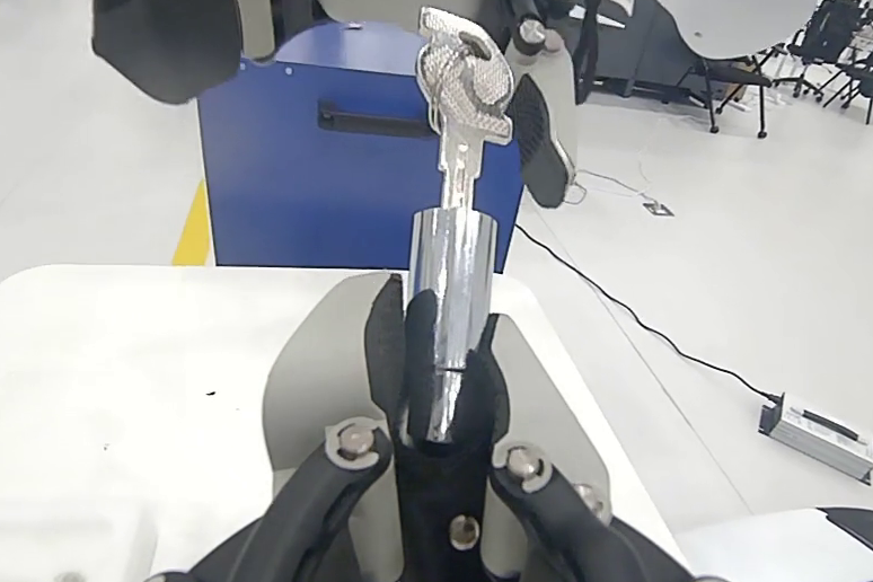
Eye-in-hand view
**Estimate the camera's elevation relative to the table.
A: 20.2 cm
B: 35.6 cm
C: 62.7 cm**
B

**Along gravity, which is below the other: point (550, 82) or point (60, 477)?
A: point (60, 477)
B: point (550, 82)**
A

